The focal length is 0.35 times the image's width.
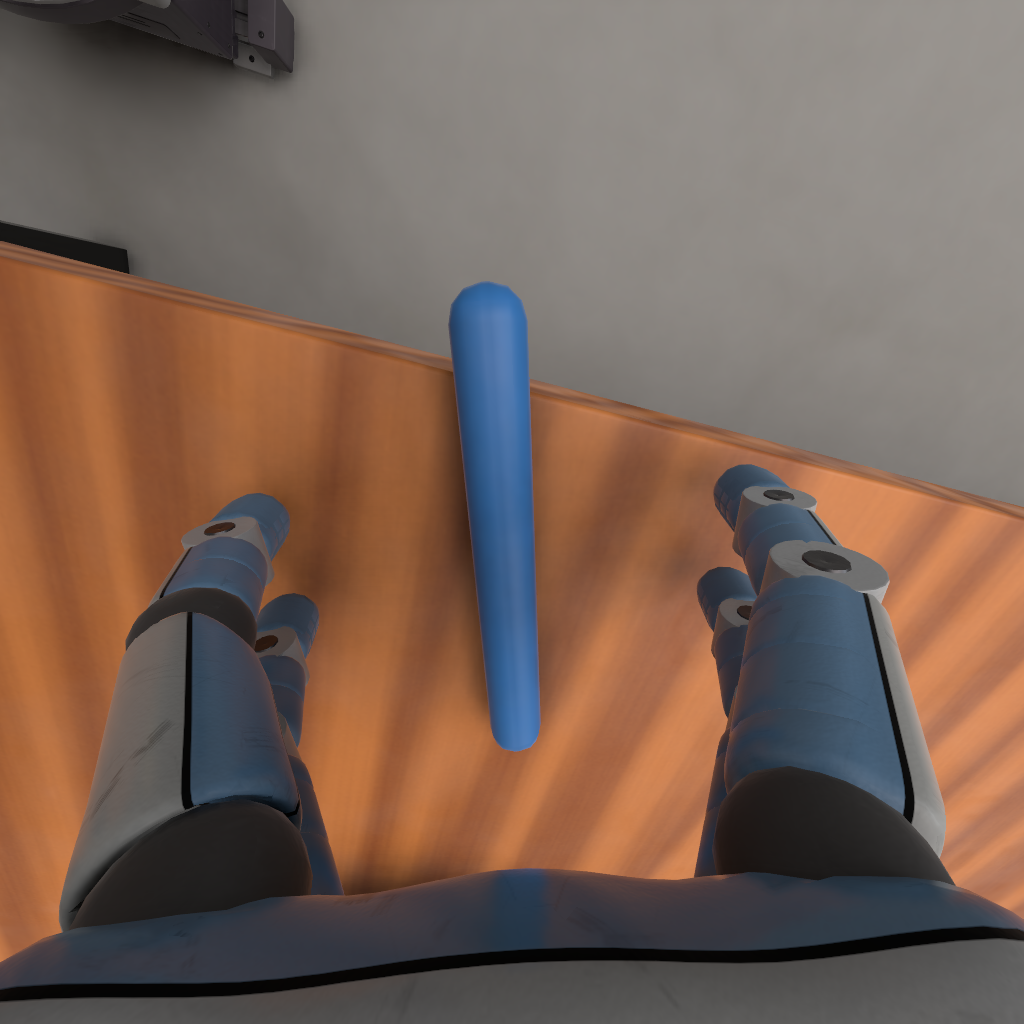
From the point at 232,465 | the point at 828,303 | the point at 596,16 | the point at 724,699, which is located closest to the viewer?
the point at 724,699

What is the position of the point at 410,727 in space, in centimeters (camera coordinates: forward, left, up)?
(19.4, 4.8, -10.3)

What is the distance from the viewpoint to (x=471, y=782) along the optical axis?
212 mm

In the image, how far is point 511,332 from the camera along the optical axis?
4.17 inches

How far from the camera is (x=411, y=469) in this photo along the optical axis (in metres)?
0.142

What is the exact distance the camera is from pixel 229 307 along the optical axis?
0.138 metres

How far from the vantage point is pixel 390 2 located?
0.640 m

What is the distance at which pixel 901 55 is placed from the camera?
26.87 inches

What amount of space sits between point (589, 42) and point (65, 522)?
973 mm

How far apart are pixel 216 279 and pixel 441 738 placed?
972 millimetres

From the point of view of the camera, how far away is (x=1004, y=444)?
3.182ft

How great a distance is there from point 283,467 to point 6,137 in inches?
44.91

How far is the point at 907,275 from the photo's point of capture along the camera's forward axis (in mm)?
817

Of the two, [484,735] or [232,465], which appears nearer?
[232,465]

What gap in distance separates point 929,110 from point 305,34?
3.498 feet

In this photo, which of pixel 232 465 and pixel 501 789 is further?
pixel 501 789

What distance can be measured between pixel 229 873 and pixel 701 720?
0.212 meters

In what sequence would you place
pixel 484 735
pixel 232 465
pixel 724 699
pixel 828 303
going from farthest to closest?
pixel 828 303 > pixel 484 735 > pixel 232 465 > pixel 724 699

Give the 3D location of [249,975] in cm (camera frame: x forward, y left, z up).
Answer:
(2.6, 1.7, -3.0)

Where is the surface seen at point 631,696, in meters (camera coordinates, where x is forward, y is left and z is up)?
(0.190, -0.056, -0.086)

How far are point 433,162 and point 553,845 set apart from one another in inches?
37.90

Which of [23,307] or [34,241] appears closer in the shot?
[23,307]

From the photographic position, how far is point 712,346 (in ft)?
2.825
